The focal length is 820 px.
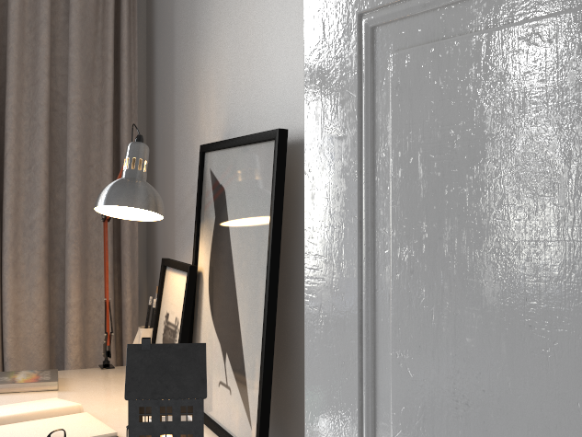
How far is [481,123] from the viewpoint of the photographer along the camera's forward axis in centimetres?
83

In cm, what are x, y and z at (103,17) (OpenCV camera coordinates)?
(-59, -63, 250)

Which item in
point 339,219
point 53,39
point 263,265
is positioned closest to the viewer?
point 339,219

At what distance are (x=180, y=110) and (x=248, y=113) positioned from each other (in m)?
0.56

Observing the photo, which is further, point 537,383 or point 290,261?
point 290,261

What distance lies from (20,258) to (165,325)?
0.63 meters

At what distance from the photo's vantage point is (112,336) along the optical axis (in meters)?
2.47

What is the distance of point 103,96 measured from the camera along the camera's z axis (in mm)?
2489

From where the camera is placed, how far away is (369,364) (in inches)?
39.5

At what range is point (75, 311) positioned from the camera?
2.39 m

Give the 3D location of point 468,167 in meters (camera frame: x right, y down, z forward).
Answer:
(0.18, -0.05, 0.85)

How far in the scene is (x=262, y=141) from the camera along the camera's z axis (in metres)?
1.55

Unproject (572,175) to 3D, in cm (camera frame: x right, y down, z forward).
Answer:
(25, -4, 74)

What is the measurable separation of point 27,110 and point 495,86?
1.90 m

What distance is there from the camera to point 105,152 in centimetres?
248

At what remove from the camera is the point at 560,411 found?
0.76 m

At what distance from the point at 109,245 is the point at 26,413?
0.83m

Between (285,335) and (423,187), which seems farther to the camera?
(285,335)

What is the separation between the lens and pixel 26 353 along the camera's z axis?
2384 mm

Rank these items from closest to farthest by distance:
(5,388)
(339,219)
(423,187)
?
(423,187) < (339,219) < (5,388)

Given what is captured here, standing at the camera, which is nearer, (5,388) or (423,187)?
(423,187)

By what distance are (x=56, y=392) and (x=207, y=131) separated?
0.76m

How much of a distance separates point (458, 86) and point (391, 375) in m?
0.34
